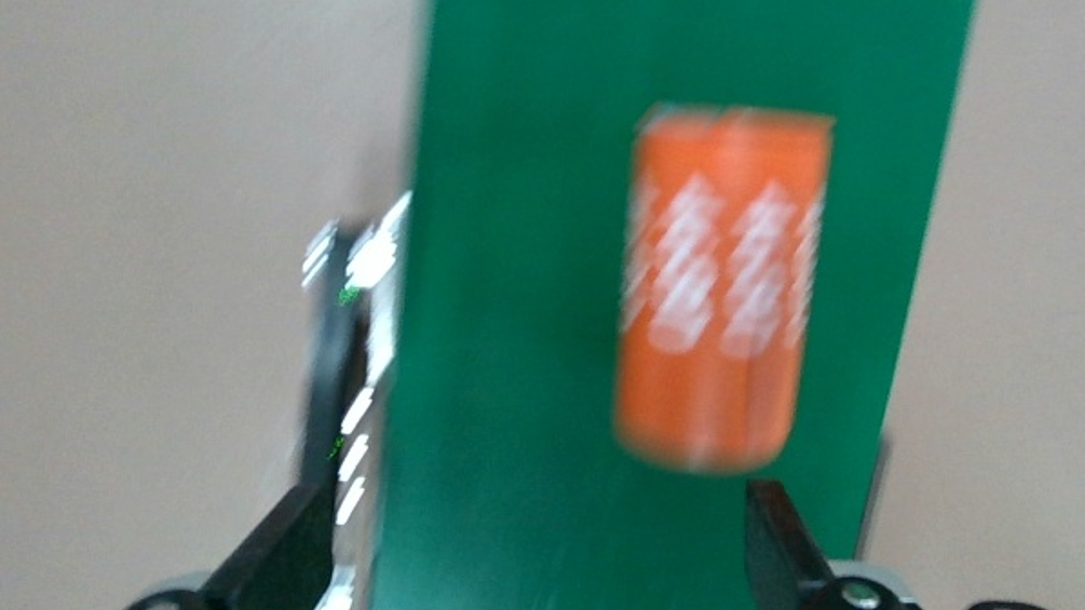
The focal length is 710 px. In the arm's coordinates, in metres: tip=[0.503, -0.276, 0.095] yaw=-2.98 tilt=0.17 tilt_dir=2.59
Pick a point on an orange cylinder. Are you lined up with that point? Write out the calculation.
Orange cylinder: at (726, 307)
Going straight down, the gripper lands at: (533, 426)
Offset right in the picture ≈ 0.049 m
Offset up in the picture ≈ 0.039 m
Picture right, in the arm's axes = (cos(yaw), sin(yaw)) = (cos(-2.98), sin(-2.98)) = (-0.987, -0.161)
Picture up, in the arm's axes = (-sin(yaw), cos(yaw)) = (0.161, -0.987)
Move = offset right × picture right + offset up × picture up = 0.049 × (-0.987, -0.161) + 0.039 × (0.161, -0.987) = (-0.042, -0.046) m
New position = tip + move = (0.503, -0.276) + (-0.042, -0.046) = (0.461, -0.322) m
Length of the move = √((-0.042)² + (-0.046)²) = 0.062 m
Lined up (within 0.02 m)? 0.062 ≥ 0.02, so no
